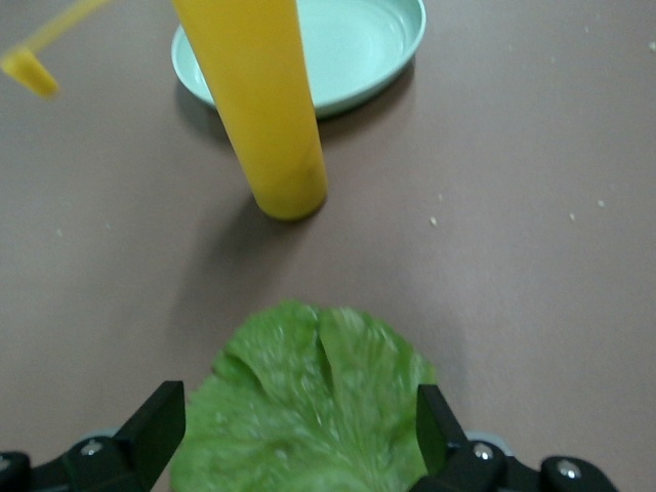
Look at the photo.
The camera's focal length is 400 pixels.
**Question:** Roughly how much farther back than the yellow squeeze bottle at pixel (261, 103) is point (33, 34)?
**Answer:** Estimated 0.226m.

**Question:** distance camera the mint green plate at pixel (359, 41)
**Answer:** About 0.317m.

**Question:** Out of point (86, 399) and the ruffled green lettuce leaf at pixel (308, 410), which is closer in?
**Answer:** The ruffled green lettuce leaf at pixel (308, 410) is closer to the camera.

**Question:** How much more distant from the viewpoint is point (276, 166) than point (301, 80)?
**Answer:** Around 0.029m deeper.

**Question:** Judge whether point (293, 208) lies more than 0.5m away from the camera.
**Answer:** no

